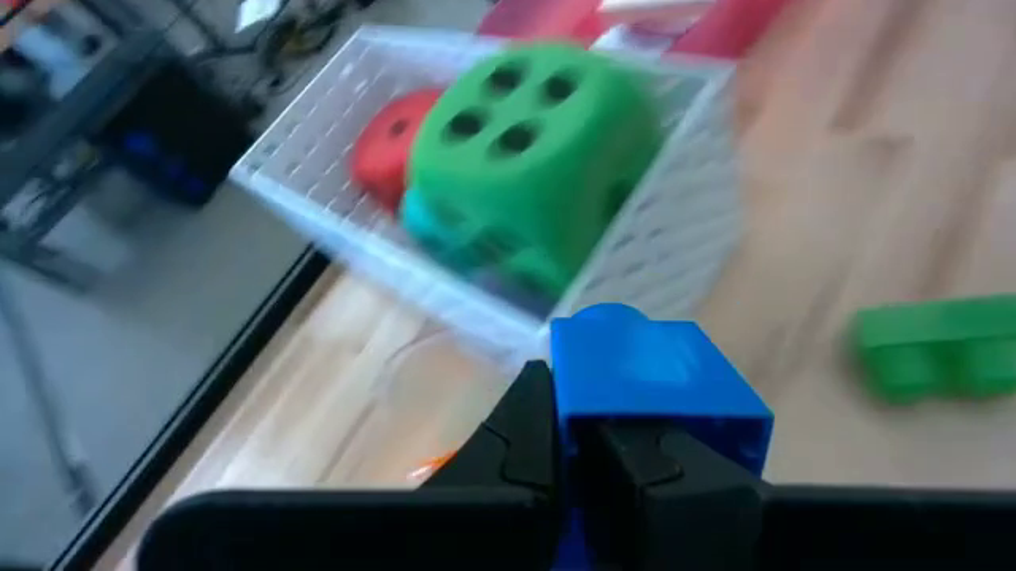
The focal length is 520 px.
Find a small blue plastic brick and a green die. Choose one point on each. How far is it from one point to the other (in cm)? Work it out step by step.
Small blue plastic brick: pixel (643, 367), depth ≈ 8.9 cm
Green die: pixel (542, 137), depth ≈ 17.7 cm
Offset in the image plane ≈ 6.7 cm
Depth offset = 17.7 − 8.9 = 8.8 cm
Straight-line distance = √(offset in the image plane² + depth offset²) = √(6.7² + 8.8²) = 11.1 cm
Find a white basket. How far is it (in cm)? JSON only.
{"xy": [654, 264], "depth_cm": 23.3}
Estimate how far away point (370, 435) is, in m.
0.347
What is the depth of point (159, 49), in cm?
207.4
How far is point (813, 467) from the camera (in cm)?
23.9
